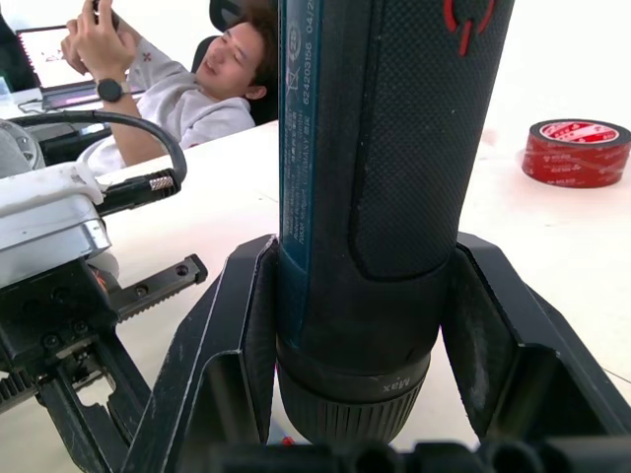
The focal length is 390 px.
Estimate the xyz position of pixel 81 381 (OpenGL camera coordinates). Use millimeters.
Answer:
(-92, -58, -150)

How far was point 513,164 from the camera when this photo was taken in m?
0.45

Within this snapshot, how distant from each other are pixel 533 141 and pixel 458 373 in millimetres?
410

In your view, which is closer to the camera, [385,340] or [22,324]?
[385,340]

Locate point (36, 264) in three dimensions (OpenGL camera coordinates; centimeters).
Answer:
(-7.7, -0.9, -10.5)

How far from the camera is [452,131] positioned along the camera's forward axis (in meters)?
0.06

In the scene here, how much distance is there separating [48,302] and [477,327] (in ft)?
0.47

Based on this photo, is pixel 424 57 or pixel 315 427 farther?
pixel 315 427

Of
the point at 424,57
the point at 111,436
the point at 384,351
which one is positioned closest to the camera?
the point at 424,57

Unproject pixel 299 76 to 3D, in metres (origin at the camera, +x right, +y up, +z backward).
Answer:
(-0.003, 0.026, -0.063)

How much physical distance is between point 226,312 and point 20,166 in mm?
128

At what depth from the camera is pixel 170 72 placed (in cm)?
94.0

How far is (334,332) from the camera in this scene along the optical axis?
76 millimetres

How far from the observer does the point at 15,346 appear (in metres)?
0.13

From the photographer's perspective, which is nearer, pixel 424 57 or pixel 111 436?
pixel 424 57

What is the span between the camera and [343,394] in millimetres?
83

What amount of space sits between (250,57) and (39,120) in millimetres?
832

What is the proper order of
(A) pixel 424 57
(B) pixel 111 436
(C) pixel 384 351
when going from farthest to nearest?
(B) pixel 111 436
(C) pixel 384 351
(A) pixel 424 57

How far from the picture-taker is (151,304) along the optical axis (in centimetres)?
17.5

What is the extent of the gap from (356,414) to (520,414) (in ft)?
0.11

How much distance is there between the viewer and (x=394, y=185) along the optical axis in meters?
0.06

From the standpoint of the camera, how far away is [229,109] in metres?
0.89

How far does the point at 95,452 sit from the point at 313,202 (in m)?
0.12
